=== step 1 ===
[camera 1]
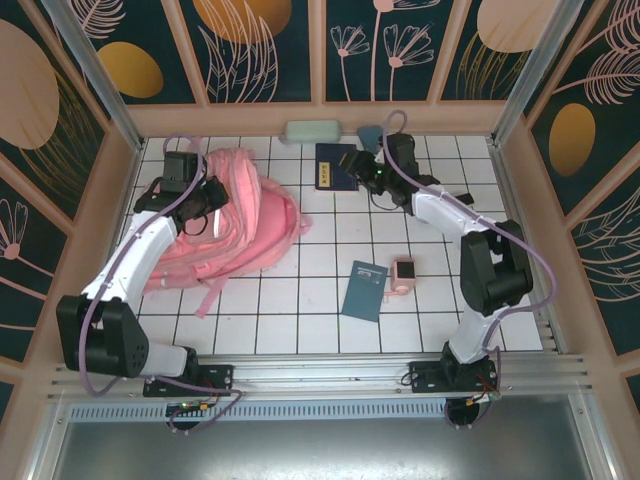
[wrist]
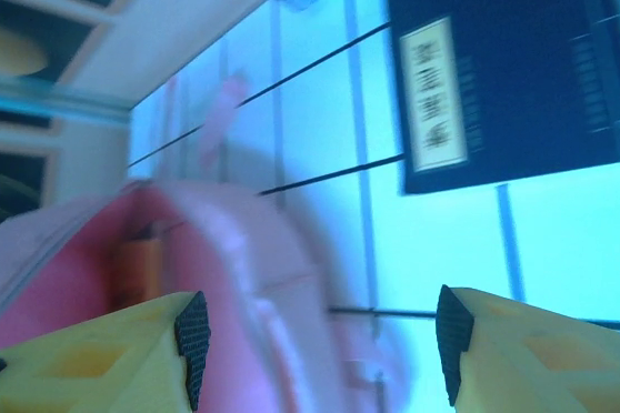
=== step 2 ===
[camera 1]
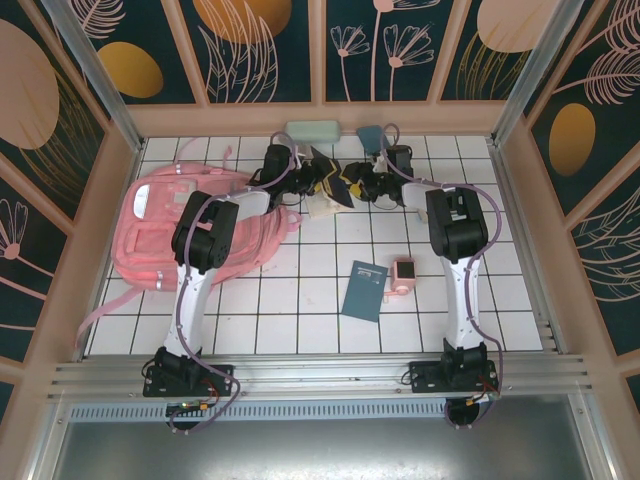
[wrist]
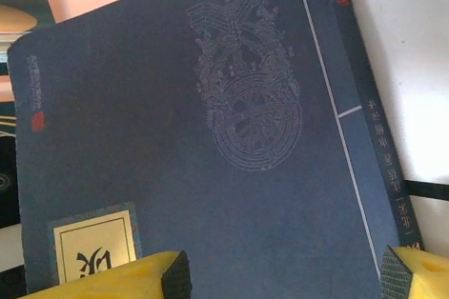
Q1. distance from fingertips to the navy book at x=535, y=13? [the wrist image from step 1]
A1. 8.2 inches.

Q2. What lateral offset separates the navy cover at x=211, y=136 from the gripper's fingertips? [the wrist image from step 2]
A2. 1.0 inches left.

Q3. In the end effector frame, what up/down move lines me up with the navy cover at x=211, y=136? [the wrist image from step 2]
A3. 0.3 inches up.

